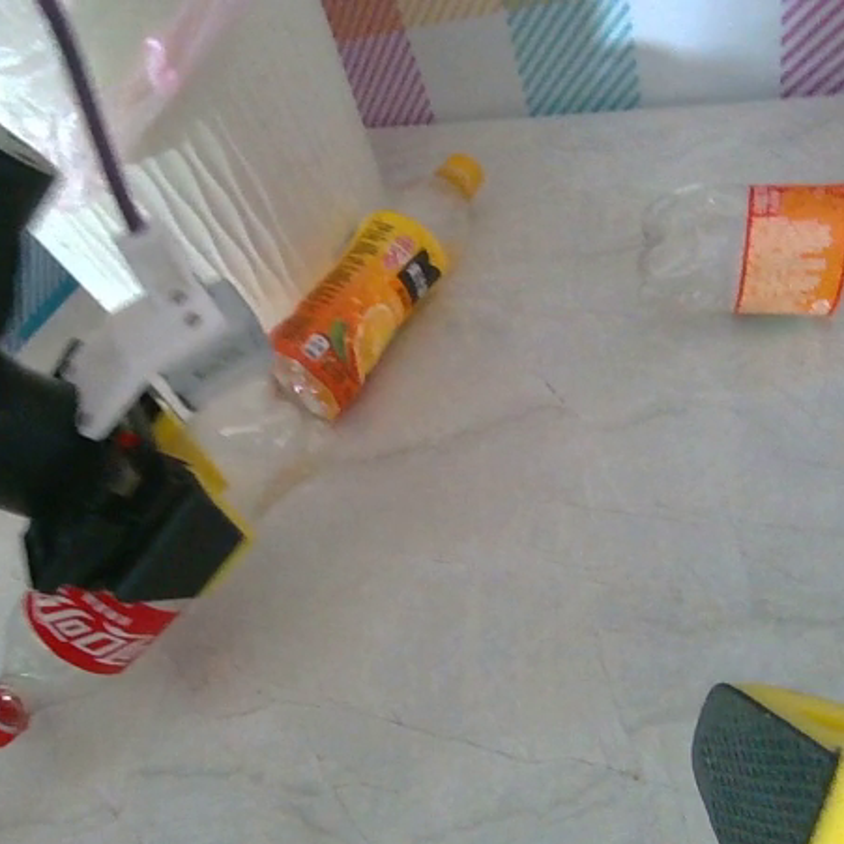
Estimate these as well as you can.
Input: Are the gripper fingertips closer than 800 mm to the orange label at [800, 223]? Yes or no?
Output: yes
